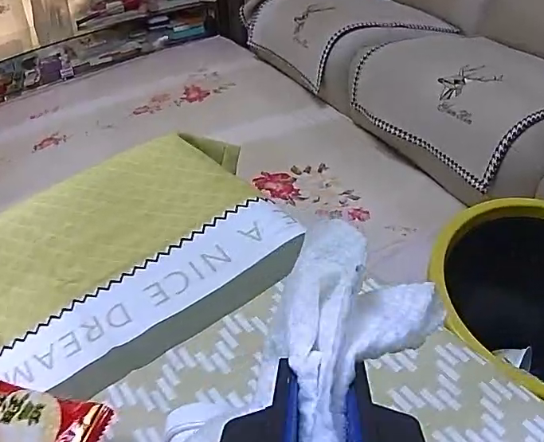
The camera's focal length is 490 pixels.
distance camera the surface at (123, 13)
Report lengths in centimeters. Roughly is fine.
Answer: 232 cm.
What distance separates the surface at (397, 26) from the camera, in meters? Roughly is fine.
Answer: 1.56 m.
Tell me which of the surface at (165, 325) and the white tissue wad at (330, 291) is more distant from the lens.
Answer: The surface at (165, 325).
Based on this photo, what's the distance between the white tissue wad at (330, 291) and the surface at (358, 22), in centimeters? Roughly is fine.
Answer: 161 cm.
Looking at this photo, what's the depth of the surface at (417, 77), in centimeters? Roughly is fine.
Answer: 124 cm.
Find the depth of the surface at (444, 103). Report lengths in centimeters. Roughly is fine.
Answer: 115 cm.
